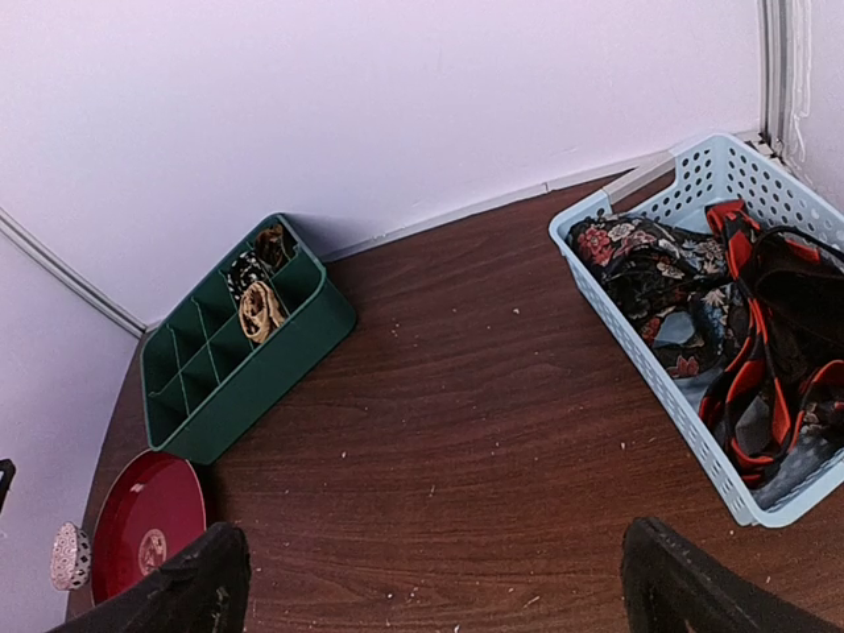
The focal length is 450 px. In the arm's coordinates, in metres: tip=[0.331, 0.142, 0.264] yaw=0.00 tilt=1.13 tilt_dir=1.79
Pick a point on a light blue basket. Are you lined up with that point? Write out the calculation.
Light blue basket: pixel (716, 168)
Going straight down, the gripper lands at: (582, 585)
Gap right in the image ≈ 0.221 m
Gap up in the image ≈ 0.322 m
Image right, in the arm's axes = (cos(yaw), sin(yaw)) = (cos(0.00), sin(0.00)) = (1.000, 0.000)
Image up, in the arm's axes = (-sin(yaw), cos(yaw)) = (0.000, 1.000)
Move = gap right · image right + gap up · image up = 0.221 · (1.000, 0.000) + 0.322 · (0.000, 1.000) = (0.221, 0.322) m
New position = tip + move = (0.331, 0.142) + (0.221, 0.322) = (0.552, 0.464) m
Length of the move = √(0.221² + 0.322²) = 0.391 m
Lined up (within 0.02 m)? 0.391 ≥ 0.02, so no
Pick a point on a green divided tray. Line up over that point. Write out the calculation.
Green divided tray: pixel (227, 398)
Going straight down, the gripper lands at: (582, 585)
Gap right in the image ≈ -0.335 m
Gap up in the image ≈ 0.201 m
Image right, in the arm's axes = (cos(yaw), sin(yaw)) = (cos(0.00), sin(0.00)) = (1.000, 0.000)
Image up, in the arm's axes = (-sin(yaw), cos(yaw)) = (0.000, 1.000)
Move = gap right · image right + gap up · image up = -0.335 · (1.000, 0.000) + 0.201 · (0.000, 1.000) = (-0.335, 0.201) m
New position = tip + move = (0.331, 0.142) + (-0.335, 0.201) = (-0.004, 0.343) m
Length of the move = √((-0.335)² + 0.201²) = 0.391 m
Lined up before moving (within 0.02 m)? 0.391 ≥ 0.02, so no
